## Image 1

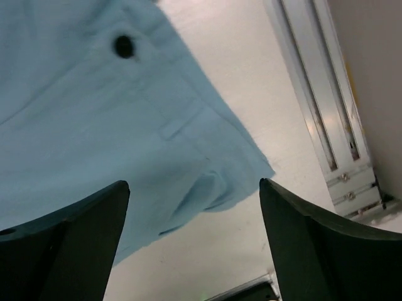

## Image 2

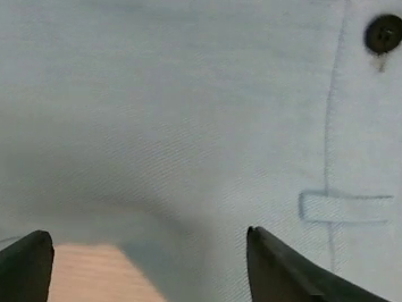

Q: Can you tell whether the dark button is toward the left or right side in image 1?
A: Left.
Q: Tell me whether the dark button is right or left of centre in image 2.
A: Right.
